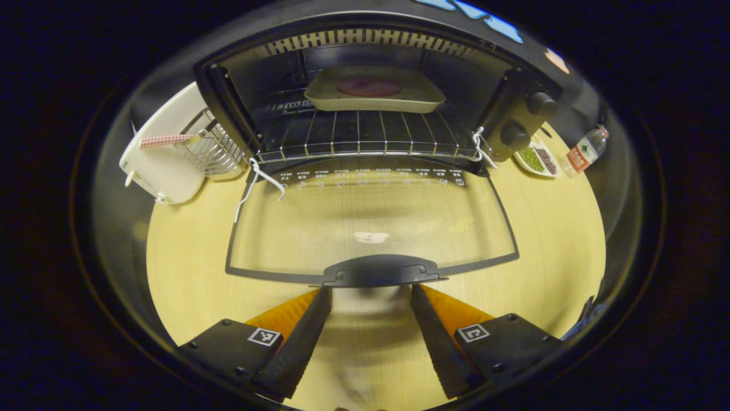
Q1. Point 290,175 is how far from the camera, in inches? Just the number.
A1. 8.5

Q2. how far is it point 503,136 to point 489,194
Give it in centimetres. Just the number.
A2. 9.4

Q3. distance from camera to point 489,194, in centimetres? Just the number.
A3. 20.7

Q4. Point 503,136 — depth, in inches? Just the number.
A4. 5.8

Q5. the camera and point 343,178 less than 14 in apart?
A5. Yep.

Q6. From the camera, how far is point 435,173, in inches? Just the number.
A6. 8.6

